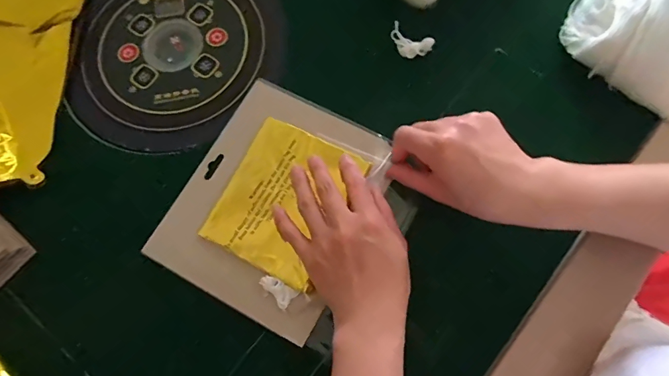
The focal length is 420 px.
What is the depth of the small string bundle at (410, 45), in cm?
40.2
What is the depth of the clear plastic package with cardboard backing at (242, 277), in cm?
37.4
